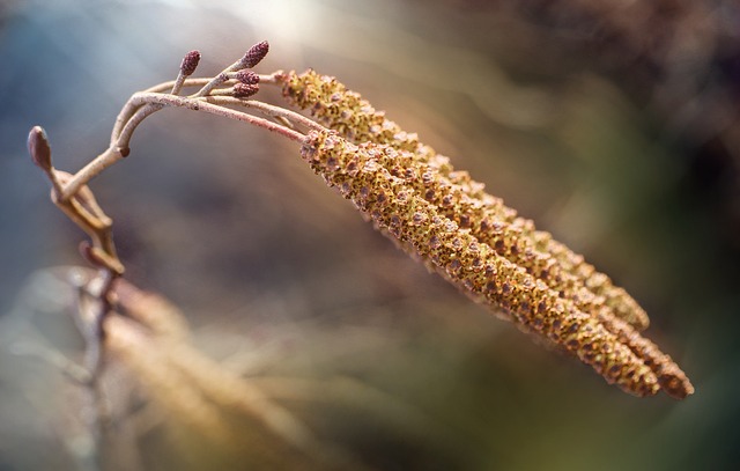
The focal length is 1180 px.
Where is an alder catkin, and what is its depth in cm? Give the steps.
Location: (479, 263)
Edge pixels: (309, 141), (683, 395)
Size in pixels = √((683 − 309)² + (395 − 141)²) = 452 px
Real size ≈ 6.6 cm
Depth = focal length × real size / size in pixels = 1180 × 6.6 / 452 = 17.2 cm
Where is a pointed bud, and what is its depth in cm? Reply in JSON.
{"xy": [39, 148], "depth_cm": 17.8}
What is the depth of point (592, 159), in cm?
22.9
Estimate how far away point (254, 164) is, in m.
0.204
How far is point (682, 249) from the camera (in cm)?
23.5
